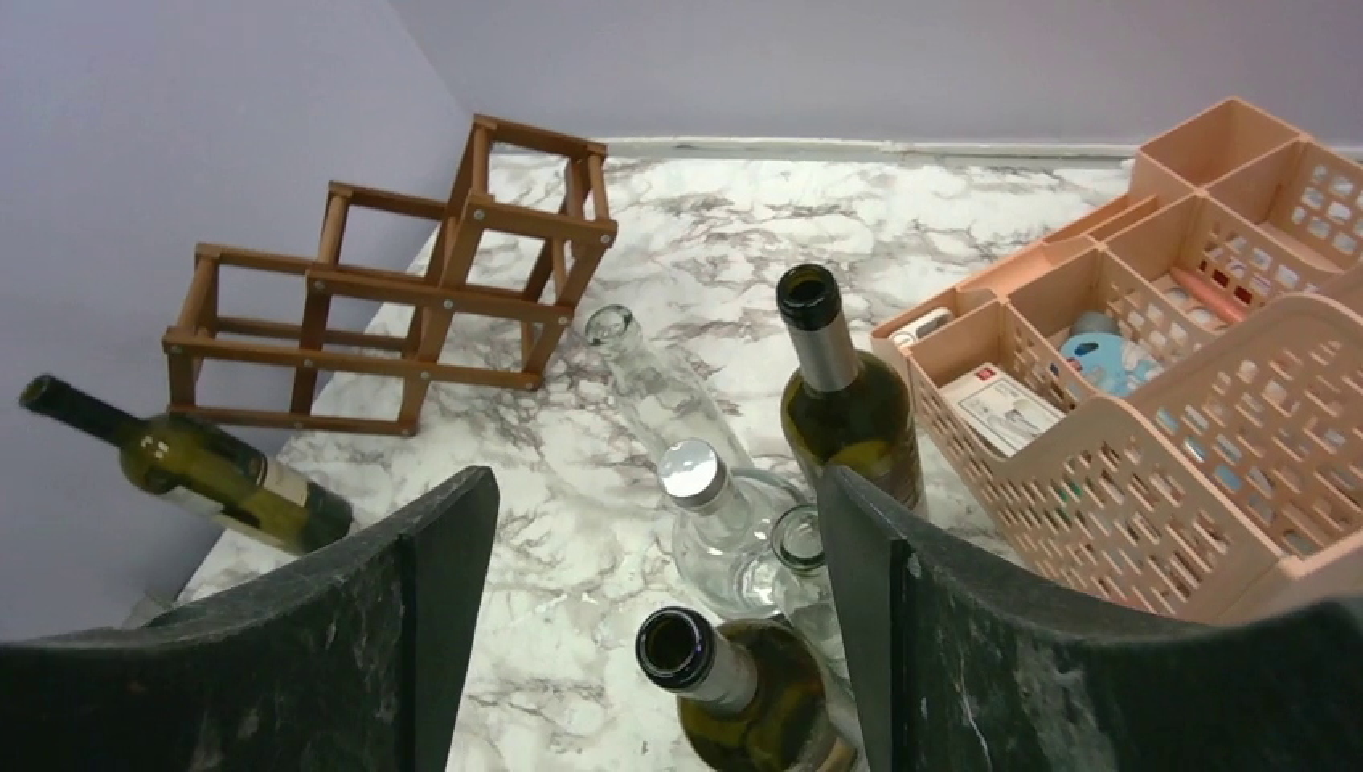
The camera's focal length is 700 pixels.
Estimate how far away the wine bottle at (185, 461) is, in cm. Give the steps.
True size: about 7.1 cm
Opposite edges: (169, 500), (203, 422)
Apparent size = sqrt((203 - 169)^2 + (500 - 422)^2) = 85 px
Depth = focal length * true size / apparent size = 700 * 7.1 / 85 = 58.5 cm
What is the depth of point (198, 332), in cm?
62.9
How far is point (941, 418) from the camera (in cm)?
51.4
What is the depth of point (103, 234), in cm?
68.8
